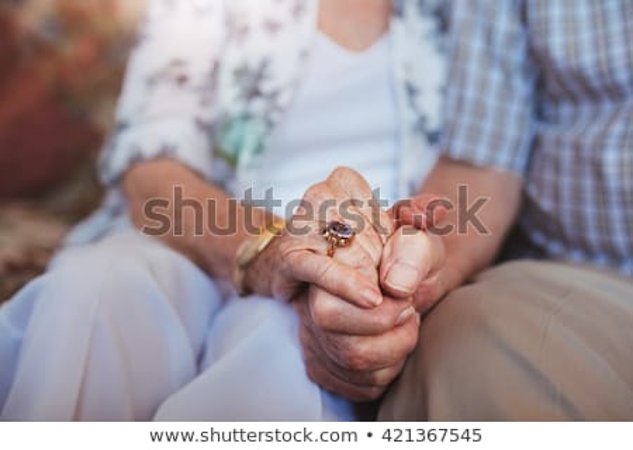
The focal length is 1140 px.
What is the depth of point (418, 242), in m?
0.832
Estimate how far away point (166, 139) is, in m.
0.912
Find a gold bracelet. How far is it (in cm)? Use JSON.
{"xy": [253, 252], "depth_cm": 87.2}
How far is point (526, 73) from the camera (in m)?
0.985
